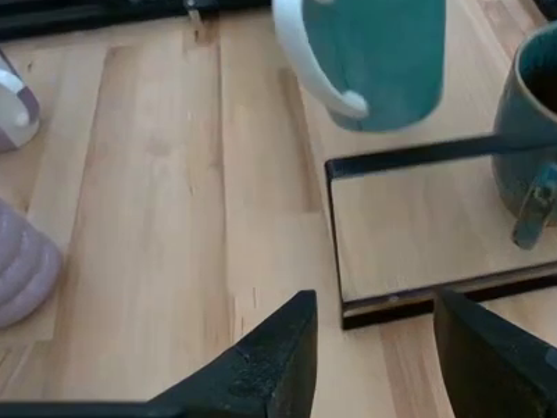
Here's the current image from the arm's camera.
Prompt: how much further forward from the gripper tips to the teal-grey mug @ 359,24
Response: ~14.4 cm

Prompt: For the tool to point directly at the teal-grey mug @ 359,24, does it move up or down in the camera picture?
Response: Up

